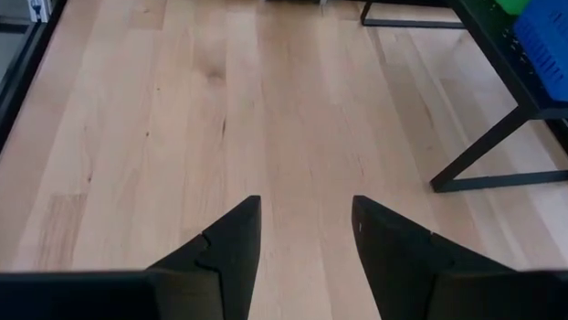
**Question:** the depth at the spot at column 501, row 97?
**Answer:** The depth of the spot at column 501, row 97 is 0.464 m.

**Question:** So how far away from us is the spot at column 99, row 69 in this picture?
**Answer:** The depth of the spot at column 99, row 69 is 0.382 m.

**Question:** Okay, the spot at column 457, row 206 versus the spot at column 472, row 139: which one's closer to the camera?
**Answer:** Of the spot at column 457, row 206 and the spot at column 472, row 139, the one in front from the camera's view is the spot at column 457, row 206.

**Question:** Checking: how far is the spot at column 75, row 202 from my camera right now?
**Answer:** Relative to the camera, the spot at column 75, row 202 sits at a depth of 0.294 m.

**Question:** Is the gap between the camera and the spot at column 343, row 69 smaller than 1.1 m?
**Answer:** yes

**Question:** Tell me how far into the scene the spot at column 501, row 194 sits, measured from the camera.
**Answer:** In this image, the depth of the spot at column 501, row 194 is roughly 0.372 m.

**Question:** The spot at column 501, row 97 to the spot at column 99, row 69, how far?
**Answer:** Measured in 3D, the distance from the spot at column 501, row 97 to the spot at column 99, row 69 is 0.589 m.

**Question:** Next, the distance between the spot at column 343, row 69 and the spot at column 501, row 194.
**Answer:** The 3D distance between the spot at column 343, row 69 and the spot at column 501, row 194 comes to 0.268 m.

